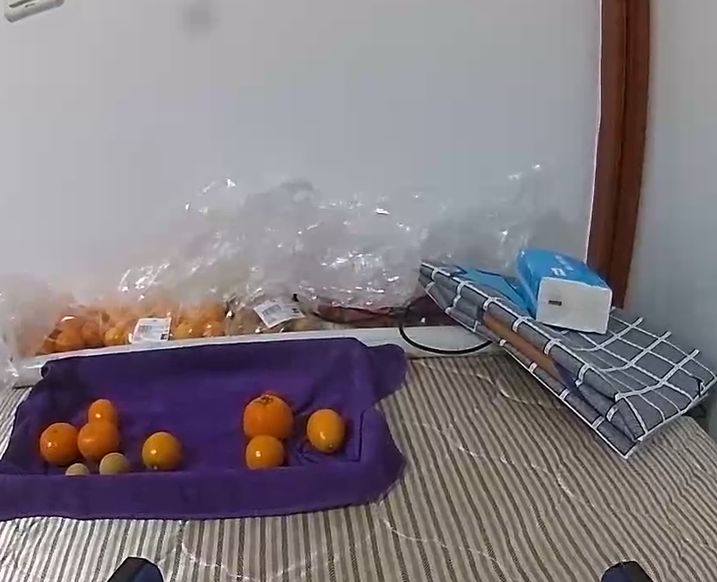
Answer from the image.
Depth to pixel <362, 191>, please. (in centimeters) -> 69.6 centimeters from the camera.
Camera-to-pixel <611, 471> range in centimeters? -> Around 38.7 centimeters.
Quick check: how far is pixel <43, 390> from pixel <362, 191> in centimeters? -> It comes to 46.3 centimeters.
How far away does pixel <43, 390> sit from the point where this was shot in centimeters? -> About 45.8 centimeters from the camera.
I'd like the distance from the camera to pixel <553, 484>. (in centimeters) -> That's 37.5 centimeters.
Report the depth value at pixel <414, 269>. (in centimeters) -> It's about 60.7 centimeters away.
